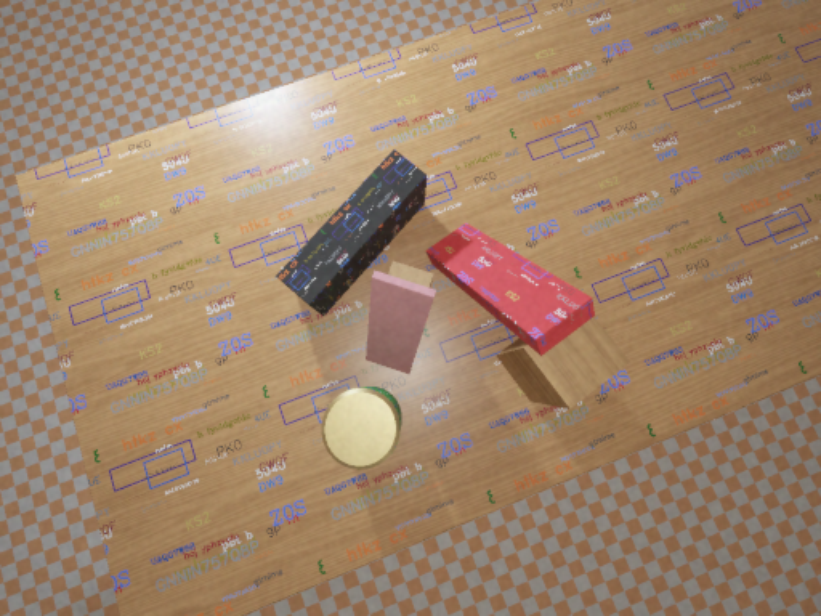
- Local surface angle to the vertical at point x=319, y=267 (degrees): 90
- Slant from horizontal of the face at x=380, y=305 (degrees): 68
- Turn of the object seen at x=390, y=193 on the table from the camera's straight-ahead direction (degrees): 39
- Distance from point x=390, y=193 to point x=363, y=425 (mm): 248
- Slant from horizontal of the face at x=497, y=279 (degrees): 42
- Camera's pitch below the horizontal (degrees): 80
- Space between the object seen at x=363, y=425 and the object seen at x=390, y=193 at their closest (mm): 99
